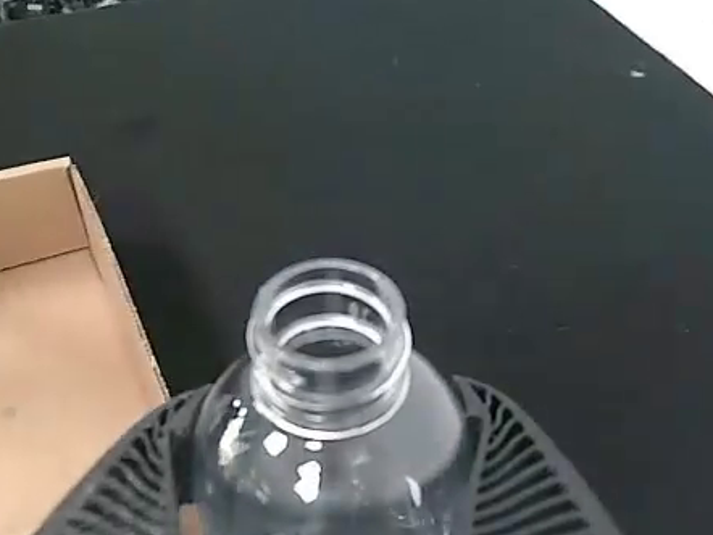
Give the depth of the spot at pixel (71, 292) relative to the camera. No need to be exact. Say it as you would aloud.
Twenty-nine centimetres.
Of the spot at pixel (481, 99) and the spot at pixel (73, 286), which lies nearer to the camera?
The spot at pixel (73, 286).
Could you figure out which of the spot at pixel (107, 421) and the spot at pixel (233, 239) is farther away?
The spot at pixel (233, 239).
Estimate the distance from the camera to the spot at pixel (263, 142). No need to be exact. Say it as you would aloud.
Thirty-five centimetres.
